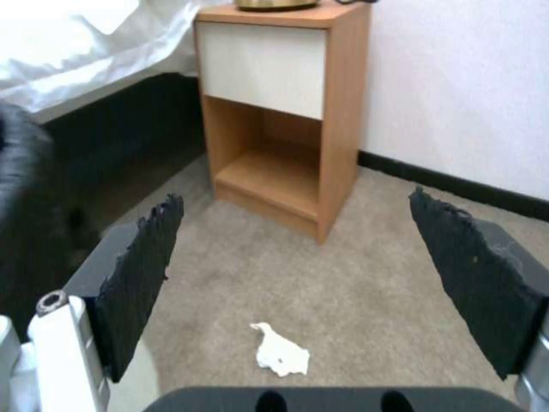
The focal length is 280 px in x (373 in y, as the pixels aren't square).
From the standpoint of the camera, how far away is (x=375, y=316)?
621 millimetres

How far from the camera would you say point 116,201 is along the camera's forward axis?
0.880 m

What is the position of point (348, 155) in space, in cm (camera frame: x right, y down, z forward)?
(21.9, -11.9, 85.1)

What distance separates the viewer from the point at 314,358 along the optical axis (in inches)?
22.21

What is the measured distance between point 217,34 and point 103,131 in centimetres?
37.0

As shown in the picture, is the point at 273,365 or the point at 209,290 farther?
the point at 209,290

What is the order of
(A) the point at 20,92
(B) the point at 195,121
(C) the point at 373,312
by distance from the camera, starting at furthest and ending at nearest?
(B) the point at 195,121
(C) the point at 373,312
(A) the point at 20,92

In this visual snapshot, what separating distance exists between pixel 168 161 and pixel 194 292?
1.605ft

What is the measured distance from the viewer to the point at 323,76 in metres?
0.596

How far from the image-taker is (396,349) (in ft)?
1.861

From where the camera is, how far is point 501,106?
76.6 cm

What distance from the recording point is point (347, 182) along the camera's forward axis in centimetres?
88.9

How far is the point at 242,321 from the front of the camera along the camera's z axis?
626 mm

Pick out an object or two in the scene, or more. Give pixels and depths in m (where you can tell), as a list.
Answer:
- tissue (281, 353): 0.566 m
- nightstand (286, 108)

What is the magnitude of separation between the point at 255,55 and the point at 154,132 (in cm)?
43.7

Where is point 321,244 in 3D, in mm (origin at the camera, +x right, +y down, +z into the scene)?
(126, 78, 782)

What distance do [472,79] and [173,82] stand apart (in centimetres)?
90.4

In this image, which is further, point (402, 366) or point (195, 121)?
point (195, 121)
